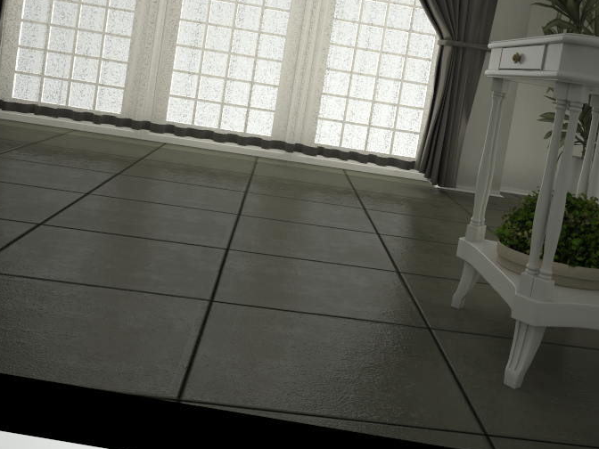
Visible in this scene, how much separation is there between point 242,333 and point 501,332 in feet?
2.47

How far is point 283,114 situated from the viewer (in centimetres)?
502

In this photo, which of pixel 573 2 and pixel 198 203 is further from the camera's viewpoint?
pixel 573 2

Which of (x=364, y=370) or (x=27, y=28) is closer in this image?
(x=364, y=370)

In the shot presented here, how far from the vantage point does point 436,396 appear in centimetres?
169

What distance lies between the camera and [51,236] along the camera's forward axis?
8.30ft

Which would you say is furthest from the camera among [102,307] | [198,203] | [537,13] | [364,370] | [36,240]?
[537,13]

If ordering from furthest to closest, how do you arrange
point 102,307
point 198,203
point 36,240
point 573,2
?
1. point 573,2
2. point 198,203
3. point 36,240
4. point 102,307

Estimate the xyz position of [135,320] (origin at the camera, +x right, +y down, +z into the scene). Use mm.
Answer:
(-380, 220, 1896)

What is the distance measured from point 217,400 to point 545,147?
173 inches

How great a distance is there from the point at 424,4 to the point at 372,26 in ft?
1.20

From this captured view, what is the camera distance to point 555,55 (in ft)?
5.55

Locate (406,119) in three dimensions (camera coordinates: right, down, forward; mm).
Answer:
(690, -671, 4994)

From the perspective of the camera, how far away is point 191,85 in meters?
4.88

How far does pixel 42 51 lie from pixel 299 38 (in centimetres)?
159

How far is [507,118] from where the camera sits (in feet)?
16.6

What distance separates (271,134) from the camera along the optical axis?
195 inches

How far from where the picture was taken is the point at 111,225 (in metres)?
2.78

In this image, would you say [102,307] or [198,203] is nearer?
[102,307]

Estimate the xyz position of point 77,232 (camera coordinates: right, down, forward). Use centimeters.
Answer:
(-72, 2, 263)

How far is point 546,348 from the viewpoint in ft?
6.92

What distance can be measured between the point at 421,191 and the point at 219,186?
1449mm

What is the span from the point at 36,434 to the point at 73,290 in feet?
1.85
